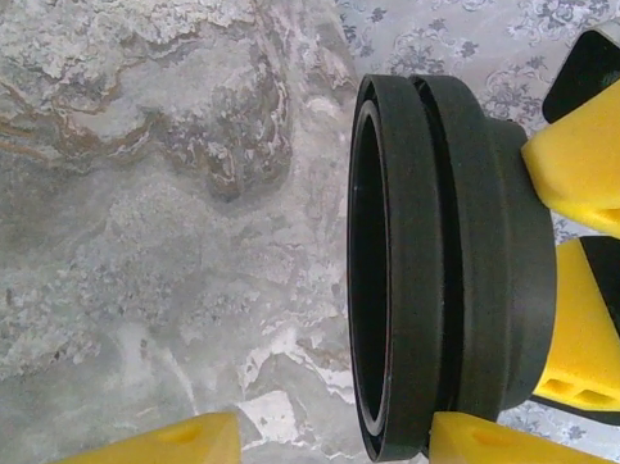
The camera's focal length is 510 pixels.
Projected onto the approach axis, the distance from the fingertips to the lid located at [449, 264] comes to 8 millimetres.
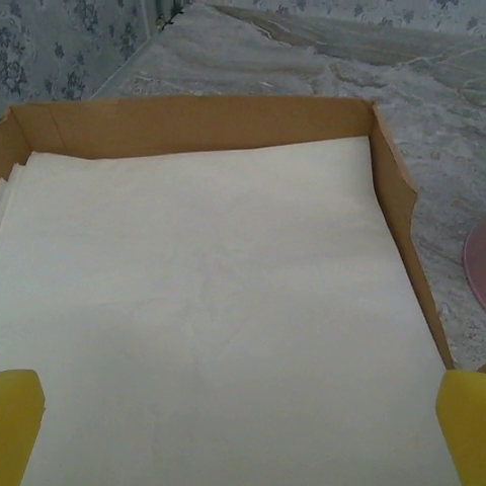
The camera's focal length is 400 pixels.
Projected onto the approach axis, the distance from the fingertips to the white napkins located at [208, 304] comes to 83 millimetres.
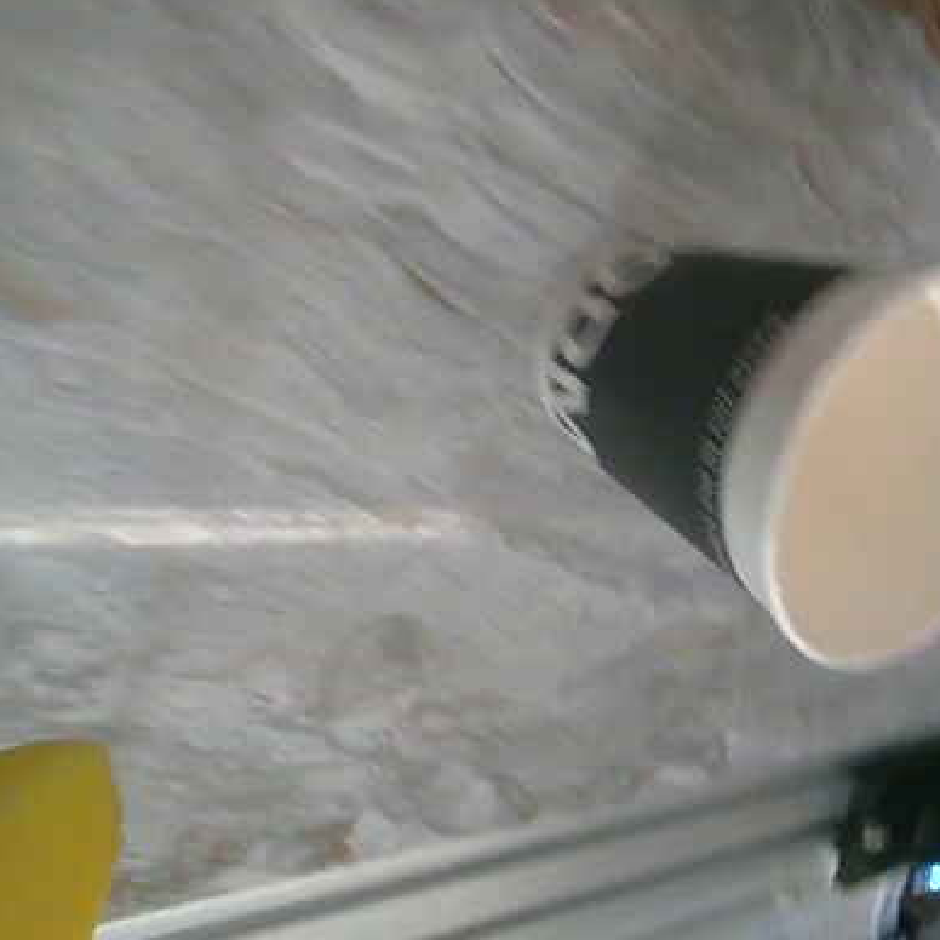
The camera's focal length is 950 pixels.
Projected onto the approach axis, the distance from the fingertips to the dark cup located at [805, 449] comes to 90 millimetres.
